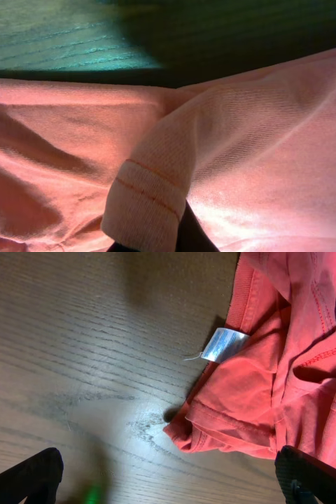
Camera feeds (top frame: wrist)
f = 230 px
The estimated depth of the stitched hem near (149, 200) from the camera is 8 centimeters.
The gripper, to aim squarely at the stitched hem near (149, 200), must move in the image up.
